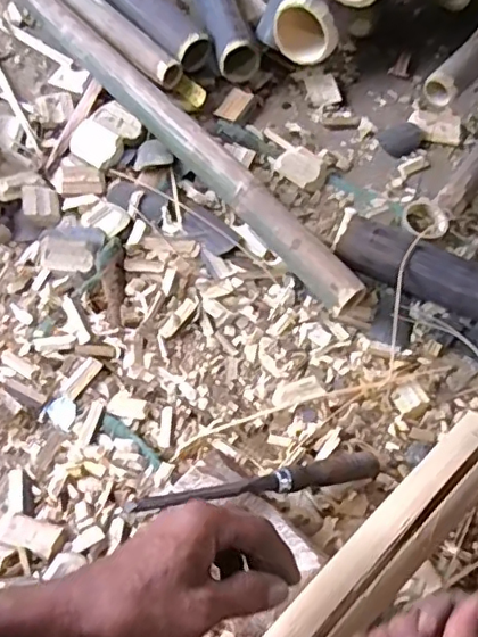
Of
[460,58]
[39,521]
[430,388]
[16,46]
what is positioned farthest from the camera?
[16,46]

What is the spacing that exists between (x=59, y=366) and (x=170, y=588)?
348mm

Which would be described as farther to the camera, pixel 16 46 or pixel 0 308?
pixel 16 46

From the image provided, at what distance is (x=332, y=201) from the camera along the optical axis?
0.780 m

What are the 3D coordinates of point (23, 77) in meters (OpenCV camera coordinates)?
(-0.278, -0.309, 0.850)

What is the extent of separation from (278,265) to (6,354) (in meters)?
0.304

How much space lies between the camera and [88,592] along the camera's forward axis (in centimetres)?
34.1

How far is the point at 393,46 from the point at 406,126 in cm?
14.4

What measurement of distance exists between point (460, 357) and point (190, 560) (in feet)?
1.393

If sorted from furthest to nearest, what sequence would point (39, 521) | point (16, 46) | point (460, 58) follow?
point (16, 46) → point (460, 58) → point (39, 521)

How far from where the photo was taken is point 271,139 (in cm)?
81.9

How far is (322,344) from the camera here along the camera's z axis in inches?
26.79

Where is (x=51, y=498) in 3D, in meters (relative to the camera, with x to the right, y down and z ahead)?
(-0.174, 0.168, 0.591)

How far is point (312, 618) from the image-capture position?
0.478 meters

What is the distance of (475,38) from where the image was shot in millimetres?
776

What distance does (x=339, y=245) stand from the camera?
68.7 cm

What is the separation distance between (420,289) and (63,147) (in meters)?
0.449

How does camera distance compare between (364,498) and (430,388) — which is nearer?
(364,498)

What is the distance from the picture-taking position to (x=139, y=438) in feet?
2.034

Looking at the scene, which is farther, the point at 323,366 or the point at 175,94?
the point at 175,94

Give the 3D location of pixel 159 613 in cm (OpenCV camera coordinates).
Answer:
(-4.3, 16.2, 34.5)

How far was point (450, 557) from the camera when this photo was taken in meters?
0.579

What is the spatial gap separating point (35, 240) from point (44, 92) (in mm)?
230
